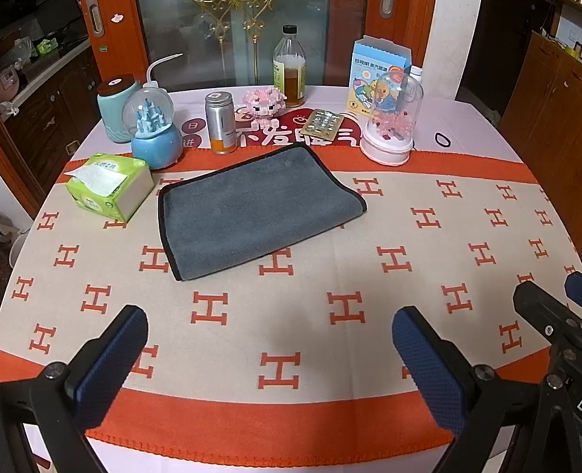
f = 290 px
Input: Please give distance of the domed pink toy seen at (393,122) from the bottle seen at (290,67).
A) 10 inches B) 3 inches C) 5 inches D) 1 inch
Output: A
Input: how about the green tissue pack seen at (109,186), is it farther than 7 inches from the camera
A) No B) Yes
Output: B
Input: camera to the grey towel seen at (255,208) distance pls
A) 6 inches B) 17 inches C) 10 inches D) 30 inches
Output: B
